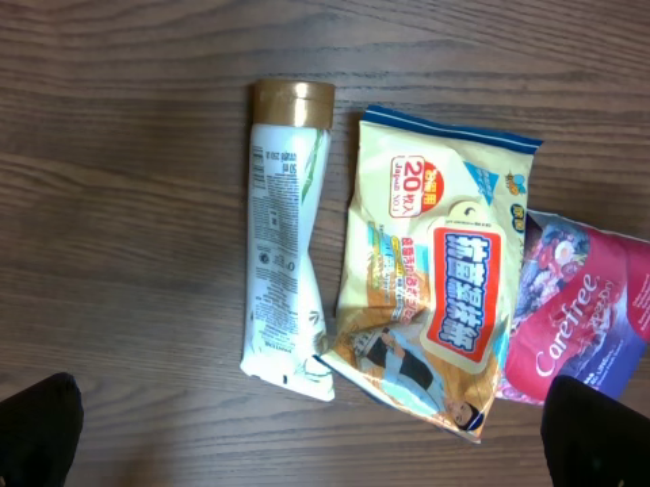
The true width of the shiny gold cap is 24 millimetres.
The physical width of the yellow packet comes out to 110 millimetres.
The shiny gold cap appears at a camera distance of 245 millimetres.
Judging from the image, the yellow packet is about 186 millimetres long.
